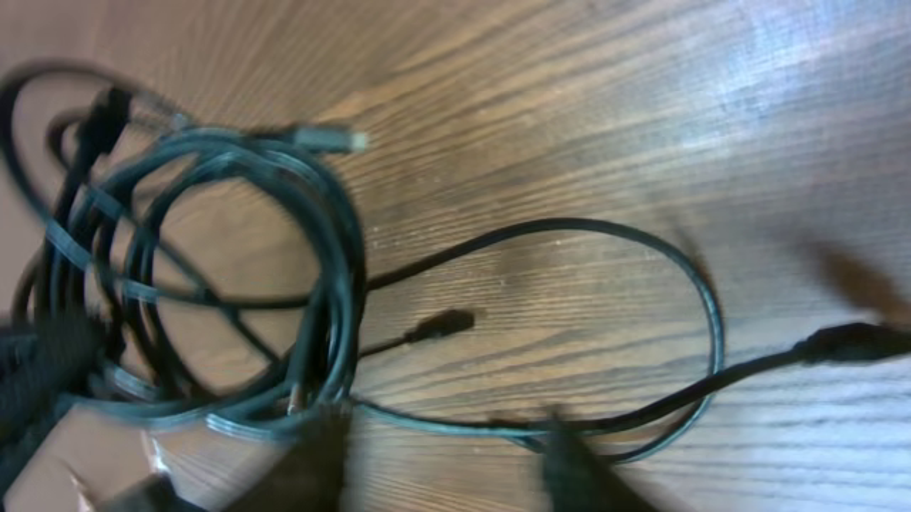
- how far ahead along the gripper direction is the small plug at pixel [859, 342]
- 0.069 meters
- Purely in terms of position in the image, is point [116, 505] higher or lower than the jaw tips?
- lower
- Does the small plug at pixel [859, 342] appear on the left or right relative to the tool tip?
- right
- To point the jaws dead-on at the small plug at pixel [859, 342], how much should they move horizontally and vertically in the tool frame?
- 0.150 meters to the right / 0.028 meters down
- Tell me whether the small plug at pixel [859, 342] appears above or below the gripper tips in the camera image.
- above
